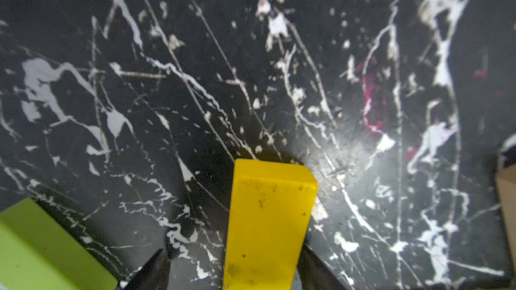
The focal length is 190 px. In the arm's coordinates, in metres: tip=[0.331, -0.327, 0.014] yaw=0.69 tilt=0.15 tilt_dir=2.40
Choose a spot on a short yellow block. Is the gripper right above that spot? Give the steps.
Short yellow block: pixel (266, 237)
Spot straight below the gripper: (237, 261)
Error right in the picture ~ 0.011 m
Error up in the picture ~ 0.026 m
Picture right, in the arm's axes = (cos(yaw), sin(yaw)) = (cos(0.69), sin(0.69)) = (0.771, 0.637)
Picture up, in the arm's axes = (-sin(yaw), cos(yaw)) = (-0.637, 0.771)
Move = error right * picture right + error up * picture up = 0.011 * (0.771, 0.637) + 0.026 * (-0.637, 0.771) = (-0.008, 0.027) m
New position = tip + move = (0.331, -0.327) + (-0.008, 0.027) = (0.323, -0.300) m
Length of the move = sqrt((-0.008)**2 + 0.027**2) = 0.028 m
Lined up (within 0.02 m)? 0.028 >= 0.02, so no
